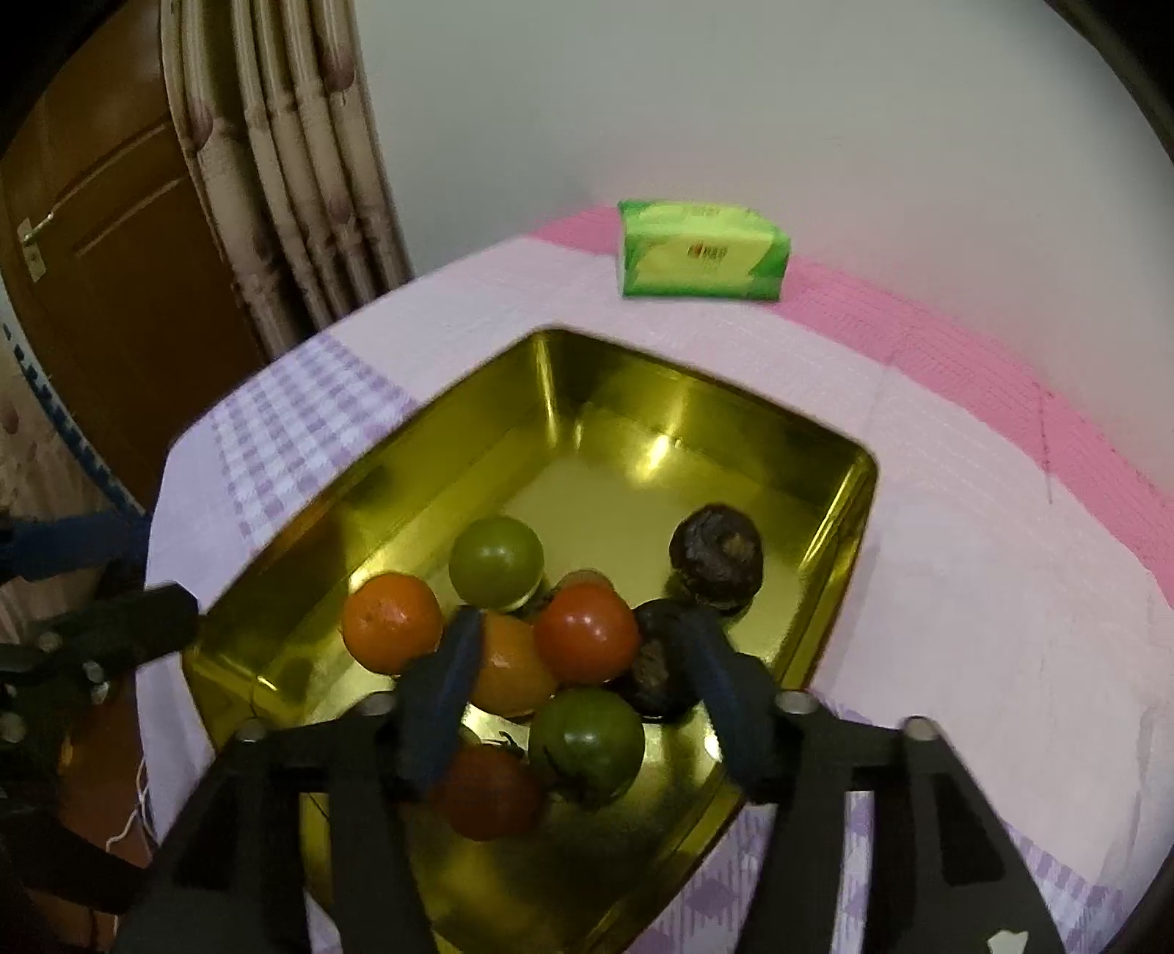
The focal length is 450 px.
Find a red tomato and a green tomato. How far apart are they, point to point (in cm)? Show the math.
Red tomato: at (585, 632), depth ≈ 12.3 cm
Green tomato: at (496, 562), depth ≈ 15.6 cm
Difference in the image plane ≈ 3.5 cm
Depth difference = 15.6 − 12.3 = 3.3 cm
Distance = √(difference in the image plane² + depth difference²) = √(3.5² + 3.3²) = 4.8 cm
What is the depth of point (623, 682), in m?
0.135
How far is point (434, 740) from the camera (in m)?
0.069
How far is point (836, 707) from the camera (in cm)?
13.7
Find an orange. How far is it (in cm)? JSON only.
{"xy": [393, 623], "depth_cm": 14.1}
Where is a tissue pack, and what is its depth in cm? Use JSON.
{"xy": [703, 251], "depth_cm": 29.7}
